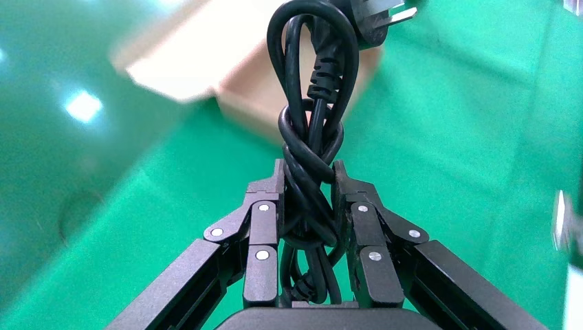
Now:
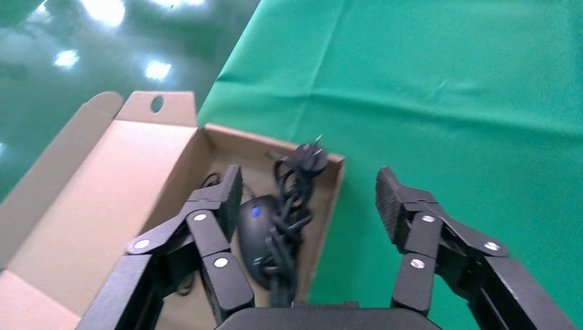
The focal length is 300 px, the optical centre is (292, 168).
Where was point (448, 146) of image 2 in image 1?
[450, 51]
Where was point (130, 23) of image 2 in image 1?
out of view
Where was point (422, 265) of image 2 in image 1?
on the gripper
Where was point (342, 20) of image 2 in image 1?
out of view
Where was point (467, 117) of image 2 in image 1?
[466, 39]
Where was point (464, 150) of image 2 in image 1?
[459, 56]
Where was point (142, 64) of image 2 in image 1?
out of view
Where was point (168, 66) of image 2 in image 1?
out of view
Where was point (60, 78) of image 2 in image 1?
out of view
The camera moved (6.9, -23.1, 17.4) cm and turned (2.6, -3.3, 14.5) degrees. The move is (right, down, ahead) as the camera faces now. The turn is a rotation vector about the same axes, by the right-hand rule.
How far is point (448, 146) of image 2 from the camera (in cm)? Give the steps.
Same point in image 1: (450, 51)
Lens distortion: small
With the camera's turn undone = (450, 51) rotated by (-2.6, 3.3, -14.5) degrees = (436, 25)
Disparity in y = 25 − 146 = -121 px
Pixels from centre = 25 − 168 = -143 px
Depth = (focal length × move down − pixels from centre × move ahead) / disparity = (300 × (-23.1) − (-143) × 17.4) / (-121) = (-6930 − (-2488.2)) / (-121) = -4441.8 / (-121) = 36.7 cm
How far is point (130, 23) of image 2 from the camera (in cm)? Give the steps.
Same point in image 1: out of view, so can't triangulate
Depth by eye ≈ 55.1 cm
